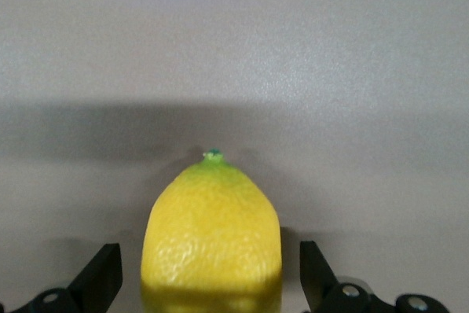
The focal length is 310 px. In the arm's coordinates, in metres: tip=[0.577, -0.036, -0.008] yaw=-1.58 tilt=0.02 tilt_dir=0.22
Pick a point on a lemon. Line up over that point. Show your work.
Lemon: at (210, 236)
Going straight down, the gripper lands at: (211, 246)
Error right in the image ≈ 0.004 m
Error up in the image ≈ 0.030 m
Image right, in the arm's axes = (cos(yaw), sin(yaw)) = (cos(-1.58), sin(-1.58)) = (-0.009, -1.000)
Image up, in the arm's axes = (-sin(yaw), cos(yaw)) = (1.000, -0.009)
Move = error right * image right + error up * image up = 0.004 * (-0.009, -1.000) + 0.030 * (1.000, -0.009) = (0.030, -0.004) m
New position = tip + move = (0.577, -0.036) + (0.030, -0.004) = (0.607, -0.040) m
Distance to move = sqrt(0.030^2 + (-0.004)^2) = 0.030 m
Lined up to begin with (within 0.02 m)? 0.030 >= 0.02, so no
